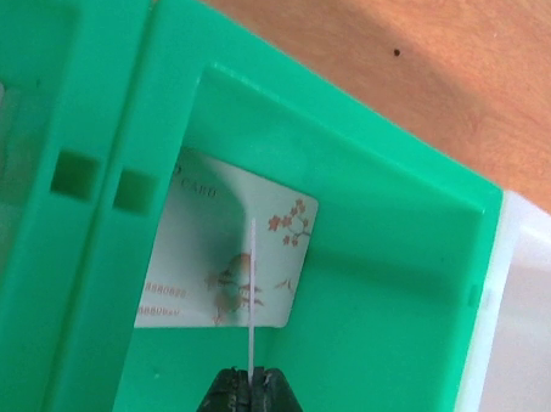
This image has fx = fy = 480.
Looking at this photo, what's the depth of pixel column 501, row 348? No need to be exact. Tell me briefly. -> Depth: 24 centimeters.
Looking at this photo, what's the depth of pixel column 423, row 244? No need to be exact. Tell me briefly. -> Depth: 16 centimeters.
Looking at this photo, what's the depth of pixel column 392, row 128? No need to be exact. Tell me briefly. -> Depth: 12 centimeters.
